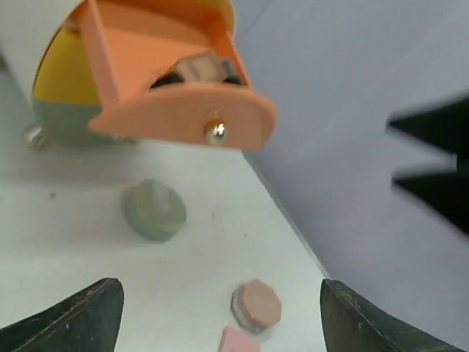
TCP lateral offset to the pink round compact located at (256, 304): 3.2cm right
